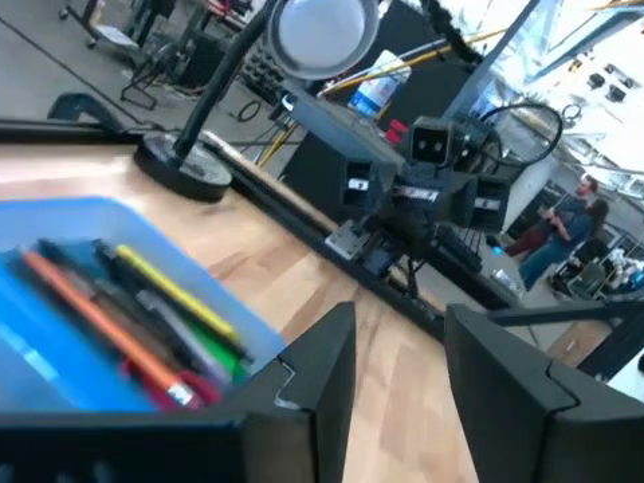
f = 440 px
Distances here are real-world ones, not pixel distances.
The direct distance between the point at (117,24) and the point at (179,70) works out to 26.9 inches.
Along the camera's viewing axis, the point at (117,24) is 145.8 inches out.
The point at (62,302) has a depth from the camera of 12.6 inches.
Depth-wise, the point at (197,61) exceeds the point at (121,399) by 129.8 inches.
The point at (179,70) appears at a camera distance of 140.7 inches.
